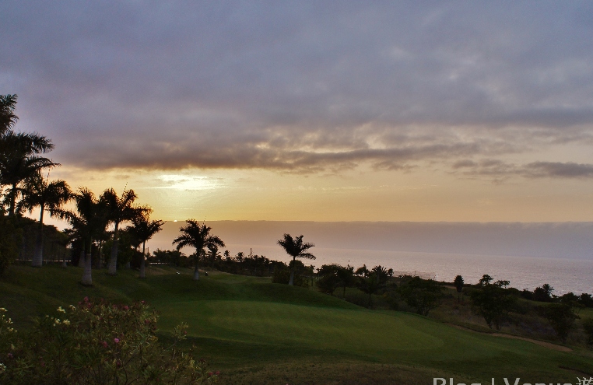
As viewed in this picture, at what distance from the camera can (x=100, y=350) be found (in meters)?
3.27

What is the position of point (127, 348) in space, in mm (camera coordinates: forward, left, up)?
(3407, 1421, -1305)

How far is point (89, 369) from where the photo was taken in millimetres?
3398

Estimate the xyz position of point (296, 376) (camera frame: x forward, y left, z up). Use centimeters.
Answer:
(1068, 2, -475)

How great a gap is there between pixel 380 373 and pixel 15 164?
94.5 feet

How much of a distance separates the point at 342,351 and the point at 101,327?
1371cm

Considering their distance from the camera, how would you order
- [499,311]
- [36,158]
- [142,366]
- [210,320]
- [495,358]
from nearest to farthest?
[142,366]
[495,358]
[210,320]
[36,158]
[499,311]

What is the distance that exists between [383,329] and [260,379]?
14.4 m

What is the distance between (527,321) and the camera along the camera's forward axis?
52.9 meters

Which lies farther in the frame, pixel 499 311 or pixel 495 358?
pixel 499 311

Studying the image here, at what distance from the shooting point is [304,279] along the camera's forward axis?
54.8 meters

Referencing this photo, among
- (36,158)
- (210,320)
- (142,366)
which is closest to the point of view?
(142,366)

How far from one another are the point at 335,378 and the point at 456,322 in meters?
24.8

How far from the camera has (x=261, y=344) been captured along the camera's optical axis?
16.5 metres

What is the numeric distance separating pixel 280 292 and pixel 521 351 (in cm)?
2274

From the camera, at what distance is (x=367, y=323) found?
82.0ft

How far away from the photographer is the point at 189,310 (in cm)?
2518

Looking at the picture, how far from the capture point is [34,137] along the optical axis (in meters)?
25.8

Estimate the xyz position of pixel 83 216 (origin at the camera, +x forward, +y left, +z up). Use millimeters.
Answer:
(29589, 15612, -1781)

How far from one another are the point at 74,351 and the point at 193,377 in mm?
1051

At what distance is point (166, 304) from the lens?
2956 cm

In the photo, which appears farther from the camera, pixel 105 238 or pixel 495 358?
pixel 105 238

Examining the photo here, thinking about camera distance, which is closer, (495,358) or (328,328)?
(495,358)
